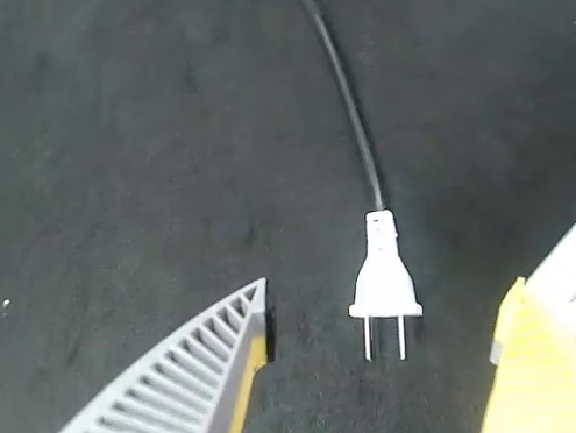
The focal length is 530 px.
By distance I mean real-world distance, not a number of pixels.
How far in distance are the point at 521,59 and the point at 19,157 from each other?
202 millimetres

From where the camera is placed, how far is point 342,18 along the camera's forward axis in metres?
0.21

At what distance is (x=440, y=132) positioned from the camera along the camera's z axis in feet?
0.65

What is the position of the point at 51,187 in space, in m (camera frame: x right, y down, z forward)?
(-0.096, -0.012, 0.218)

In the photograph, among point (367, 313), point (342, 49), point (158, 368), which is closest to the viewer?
point (158, 368)

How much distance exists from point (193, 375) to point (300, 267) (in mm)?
105

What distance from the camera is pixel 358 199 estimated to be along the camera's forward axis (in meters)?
0.20

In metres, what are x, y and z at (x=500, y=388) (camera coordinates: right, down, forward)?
(0.038, 0.030, 0.094)

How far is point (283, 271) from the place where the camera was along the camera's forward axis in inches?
7.95

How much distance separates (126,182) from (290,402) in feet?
0.35

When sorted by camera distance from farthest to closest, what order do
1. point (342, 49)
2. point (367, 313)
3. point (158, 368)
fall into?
1. point (342, 49)
2. point (367, 313)
3. point (158, 368)

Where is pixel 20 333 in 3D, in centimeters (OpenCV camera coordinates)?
(-10.6, 4.6, 21.4)

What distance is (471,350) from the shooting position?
19.0cm

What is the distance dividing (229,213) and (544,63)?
13.1 centimetres

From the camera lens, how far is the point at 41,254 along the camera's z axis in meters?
0.22

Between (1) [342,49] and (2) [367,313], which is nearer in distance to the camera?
(2) [367,313]

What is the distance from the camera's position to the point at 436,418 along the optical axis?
18.9 cm

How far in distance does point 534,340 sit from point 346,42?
0.14 meters

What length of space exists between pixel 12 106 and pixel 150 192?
0.07 metres

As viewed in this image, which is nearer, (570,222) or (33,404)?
(570,222)

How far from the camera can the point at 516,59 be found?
0.20m

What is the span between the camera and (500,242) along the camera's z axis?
0.19 m

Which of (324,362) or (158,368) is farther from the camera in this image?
(324,362)
